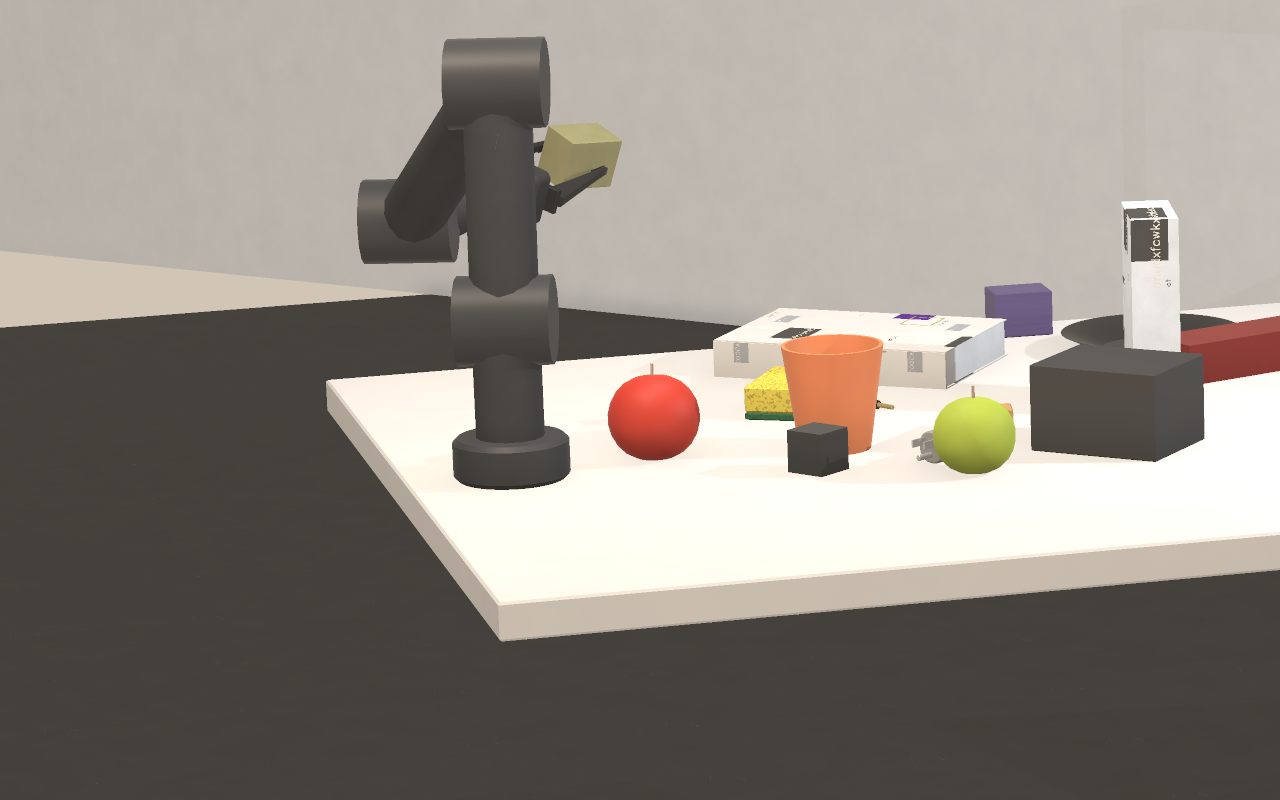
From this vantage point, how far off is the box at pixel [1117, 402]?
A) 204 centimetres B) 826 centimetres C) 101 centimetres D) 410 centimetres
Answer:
D
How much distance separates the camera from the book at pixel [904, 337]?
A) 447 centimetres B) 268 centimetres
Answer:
A
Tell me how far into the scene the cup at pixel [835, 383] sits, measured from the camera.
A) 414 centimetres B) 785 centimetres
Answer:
A
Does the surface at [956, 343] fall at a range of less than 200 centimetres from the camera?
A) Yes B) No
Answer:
B
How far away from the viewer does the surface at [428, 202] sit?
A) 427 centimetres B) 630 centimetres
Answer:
A
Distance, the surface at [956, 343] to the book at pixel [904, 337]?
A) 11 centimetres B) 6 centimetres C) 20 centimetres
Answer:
B
